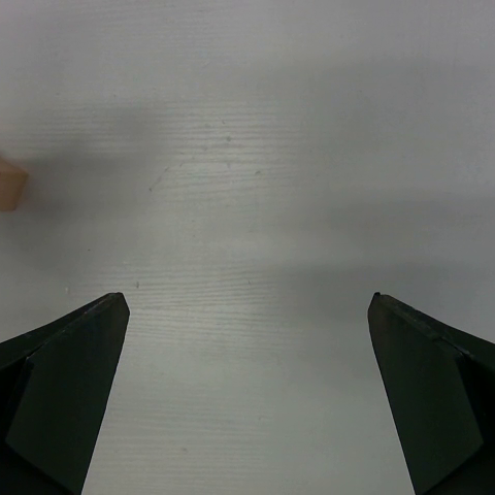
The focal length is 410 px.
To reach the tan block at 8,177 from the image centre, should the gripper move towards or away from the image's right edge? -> Away from.
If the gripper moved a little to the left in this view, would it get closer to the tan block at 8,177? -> Yes.
